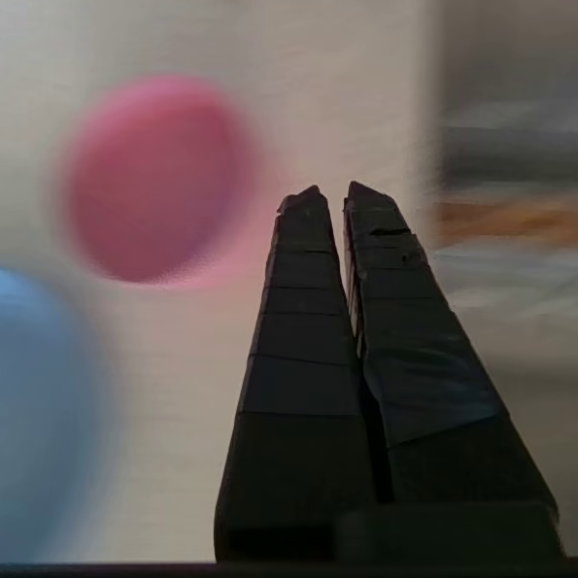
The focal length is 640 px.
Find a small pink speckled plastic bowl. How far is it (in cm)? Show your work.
Pixel: (157, 171)
Endpoints: (131, 282), (184, 77)
Apparent size = √((184 − 131)² + (282 − 77)²) = 212 px
True size ≈ 11.9 cm
Depth = focal length × true size ÷ apparent size = 640 × 11.9 ÷ 212 = 35.9 cm
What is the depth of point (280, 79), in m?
0.381
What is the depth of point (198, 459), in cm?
34.8
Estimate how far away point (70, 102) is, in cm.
42.7
